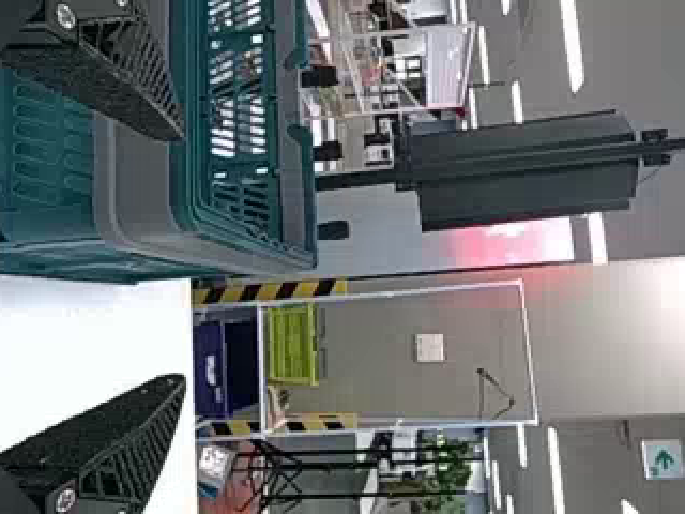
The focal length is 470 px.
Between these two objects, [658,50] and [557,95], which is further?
[557,95]

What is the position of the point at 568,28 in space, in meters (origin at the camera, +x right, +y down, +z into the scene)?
(2.103, -2.124, 4.172)

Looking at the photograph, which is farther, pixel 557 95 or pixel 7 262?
pixel 557 95

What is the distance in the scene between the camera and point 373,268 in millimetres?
2280

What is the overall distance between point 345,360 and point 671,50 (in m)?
2.591

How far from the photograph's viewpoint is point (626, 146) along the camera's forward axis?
1370 mm

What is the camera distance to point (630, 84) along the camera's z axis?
3.092 meters

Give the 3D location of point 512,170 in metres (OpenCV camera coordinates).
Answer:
(0.542, -0.276, 1.445)

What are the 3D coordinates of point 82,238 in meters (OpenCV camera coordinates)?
(-0.163, -0.011, 0.300)

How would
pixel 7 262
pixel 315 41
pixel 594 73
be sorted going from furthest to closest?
pixel 594 73 → pixel 315 41 → pixel 7 262

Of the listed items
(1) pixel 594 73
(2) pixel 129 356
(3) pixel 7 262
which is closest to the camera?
(3) pixel 7 262

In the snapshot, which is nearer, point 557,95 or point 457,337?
point 457,337

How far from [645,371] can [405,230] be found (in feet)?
4.094

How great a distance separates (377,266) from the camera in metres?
2.277

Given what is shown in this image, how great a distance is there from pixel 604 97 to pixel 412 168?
290.3 centimetres

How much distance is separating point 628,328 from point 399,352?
40.77 inches

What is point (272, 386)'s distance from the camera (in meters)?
2.012

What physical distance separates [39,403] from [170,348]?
21.5cm

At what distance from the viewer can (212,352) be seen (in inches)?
69.16

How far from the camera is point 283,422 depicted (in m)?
2.034

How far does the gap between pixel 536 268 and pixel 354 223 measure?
897mm

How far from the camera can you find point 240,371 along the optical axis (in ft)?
6.997

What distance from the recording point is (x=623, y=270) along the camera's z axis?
80.26 inches
